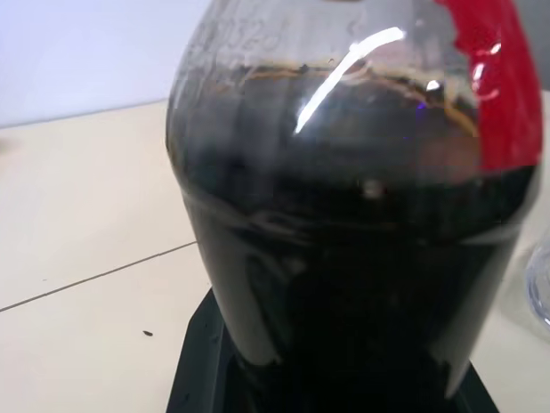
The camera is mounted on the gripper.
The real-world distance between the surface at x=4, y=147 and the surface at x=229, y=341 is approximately 477 mm.
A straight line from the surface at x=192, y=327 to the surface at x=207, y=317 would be 4 mm long.
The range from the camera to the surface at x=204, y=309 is 73 mm.
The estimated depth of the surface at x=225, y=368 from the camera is 57 mm.
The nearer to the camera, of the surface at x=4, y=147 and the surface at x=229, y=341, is the surface at x=229, y=341.
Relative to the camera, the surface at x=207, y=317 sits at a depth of 69 mm.
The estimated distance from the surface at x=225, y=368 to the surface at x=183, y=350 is 11 mm.
